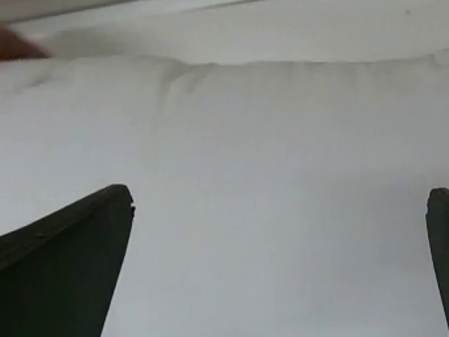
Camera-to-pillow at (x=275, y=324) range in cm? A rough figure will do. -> 30 cm
